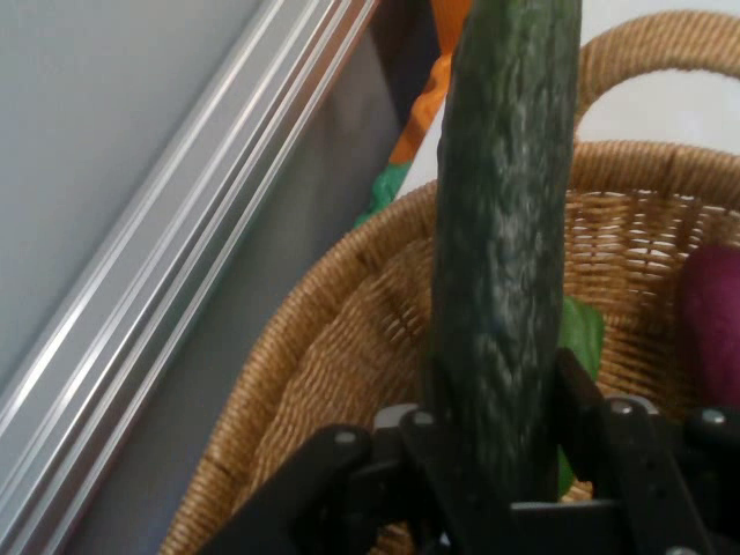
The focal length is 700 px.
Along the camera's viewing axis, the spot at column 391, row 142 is 89.7 centimeters out.
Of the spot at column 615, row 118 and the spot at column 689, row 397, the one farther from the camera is the spot at column 615, row 118.
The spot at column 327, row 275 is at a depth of 27.4 centimeters.
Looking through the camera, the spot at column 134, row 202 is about 52.7 centimeters away.
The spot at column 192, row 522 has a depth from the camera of 23.0 centimeters.
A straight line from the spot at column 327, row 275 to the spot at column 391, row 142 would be 64.8 centimeters long.
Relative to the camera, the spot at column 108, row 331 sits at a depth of 47.7 centimeters.
